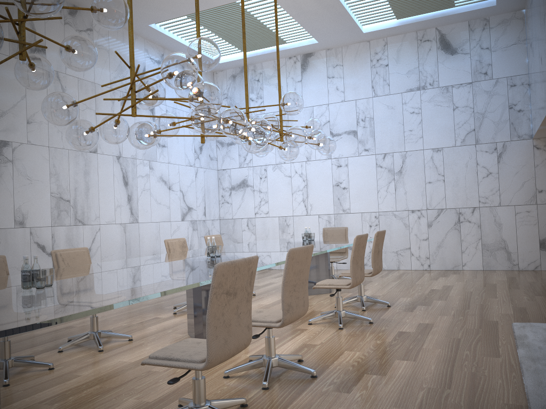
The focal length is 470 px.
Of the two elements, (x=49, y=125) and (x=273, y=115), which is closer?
(x=273, y=115)

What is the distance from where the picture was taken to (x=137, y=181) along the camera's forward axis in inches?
362

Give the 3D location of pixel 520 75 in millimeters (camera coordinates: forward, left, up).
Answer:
(9080, -4756, 2483)

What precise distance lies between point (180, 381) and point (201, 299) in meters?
1.19

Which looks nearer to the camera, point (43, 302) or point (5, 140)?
point (43, 302)

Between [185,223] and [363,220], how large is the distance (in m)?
3.96

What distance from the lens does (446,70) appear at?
9.66 m

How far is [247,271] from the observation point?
280 cm

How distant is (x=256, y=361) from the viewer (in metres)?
3.70

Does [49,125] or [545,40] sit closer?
[545,40]

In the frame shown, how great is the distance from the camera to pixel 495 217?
9.25 metres

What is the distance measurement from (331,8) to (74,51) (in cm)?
615

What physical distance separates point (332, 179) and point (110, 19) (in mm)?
7644

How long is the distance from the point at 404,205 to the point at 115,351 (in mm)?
7043

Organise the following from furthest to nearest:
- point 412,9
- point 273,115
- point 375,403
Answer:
point 412,9, point 273,115, point 375,403

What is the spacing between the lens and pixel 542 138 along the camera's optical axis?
8.93 meters

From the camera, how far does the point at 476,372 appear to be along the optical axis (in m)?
3.52

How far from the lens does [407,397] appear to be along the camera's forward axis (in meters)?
3.11

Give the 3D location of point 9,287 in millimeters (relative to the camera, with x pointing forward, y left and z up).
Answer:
(3190, 1775, -559)

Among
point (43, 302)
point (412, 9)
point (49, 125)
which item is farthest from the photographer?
point (412, 9)

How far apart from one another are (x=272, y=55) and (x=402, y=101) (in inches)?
126

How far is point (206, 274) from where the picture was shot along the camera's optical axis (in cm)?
341

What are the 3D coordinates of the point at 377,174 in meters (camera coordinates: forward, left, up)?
(10.23, -2.26, 0.65)
